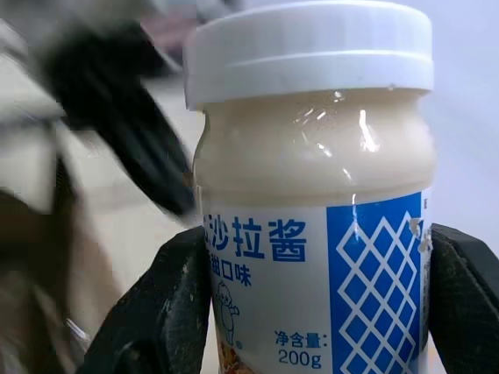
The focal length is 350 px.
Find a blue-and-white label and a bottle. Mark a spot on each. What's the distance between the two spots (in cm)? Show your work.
Blue-and-white label: pixel (318, 287), depth ≈ 6.4 cm
Bottle: pixel (317, 158), depth ≈ 6.0 cm
Gap in the image plane ≈ 2.3 cm
Depth gap = 6.4 − 6.0 = 0.4 cm
Total distance = √(gap in the image plane² + depth gap²) = √(2.3² + 0.4²) = 2.3 cm
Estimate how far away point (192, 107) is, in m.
0.072
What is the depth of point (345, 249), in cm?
6.3
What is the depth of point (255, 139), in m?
0.064
